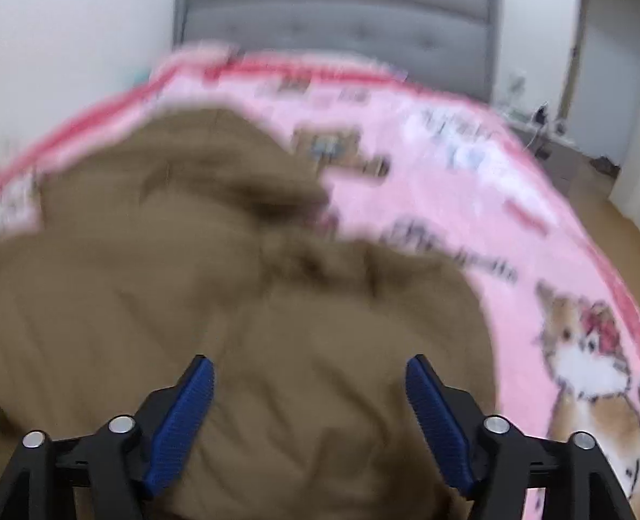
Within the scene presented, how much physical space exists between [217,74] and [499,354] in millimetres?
1231

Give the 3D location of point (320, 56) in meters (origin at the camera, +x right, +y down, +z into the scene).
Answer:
(0.006, -0.835, 1.181)

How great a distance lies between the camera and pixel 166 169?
281mm

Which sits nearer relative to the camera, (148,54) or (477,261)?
(477,261)

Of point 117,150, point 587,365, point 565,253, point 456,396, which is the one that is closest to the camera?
point 456,396

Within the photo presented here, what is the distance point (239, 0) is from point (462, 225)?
5.106 feet

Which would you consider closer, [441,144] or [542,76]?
[441,144]

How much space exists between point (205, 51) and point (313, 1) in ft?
1.750

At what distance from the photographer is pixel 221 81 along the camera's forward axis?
0.998 m

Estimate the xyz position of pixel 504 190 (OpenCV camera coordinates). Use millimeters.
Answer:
(313, -121, 496)

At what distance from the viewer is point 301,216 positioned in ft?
1.011

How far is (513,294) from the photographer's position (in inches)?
11.64

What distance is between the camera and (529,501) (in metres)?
0.141

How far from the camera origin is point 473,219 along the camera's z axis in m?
0.402

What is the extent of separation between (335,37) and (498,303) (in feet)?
4.547

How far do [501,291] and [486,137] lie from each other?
61.2 cm

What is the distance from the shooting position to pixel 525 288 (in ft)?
1.000

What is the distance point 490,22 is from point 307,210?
4.997 feet

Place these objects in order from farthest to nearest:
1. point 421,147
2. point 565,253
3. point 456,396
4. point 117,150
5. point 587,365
point 421,147
point 565,253
point 117,150
point 587,365
point 456,396

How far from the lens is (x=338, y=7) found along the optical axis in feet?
3.820

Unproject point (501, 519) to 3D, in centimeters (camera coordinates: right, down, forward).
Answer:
(3.5, 4.7, 4.0)

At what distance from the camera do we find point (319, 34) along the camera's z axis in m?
1.225

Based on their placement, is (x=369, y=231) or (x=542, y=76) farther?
(x=542, y=76)
